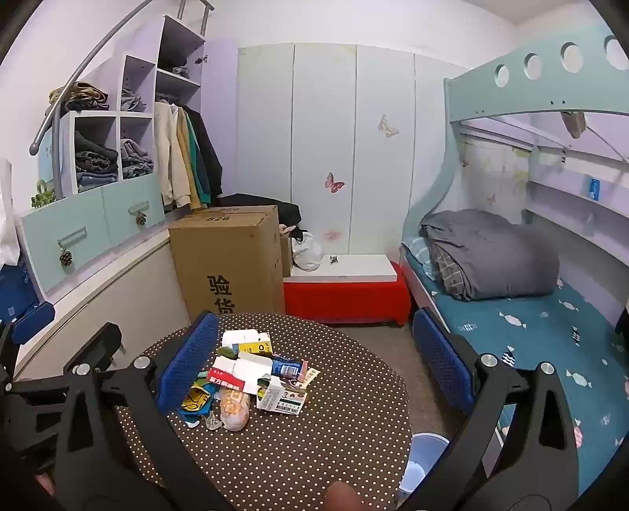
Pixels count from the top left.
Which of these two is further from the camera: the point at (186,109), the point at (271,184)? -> point at (271,184)
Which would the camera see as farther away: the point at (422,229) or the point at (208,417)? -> point at (422,229)
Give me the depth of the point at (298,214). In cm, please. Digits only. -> 149.5
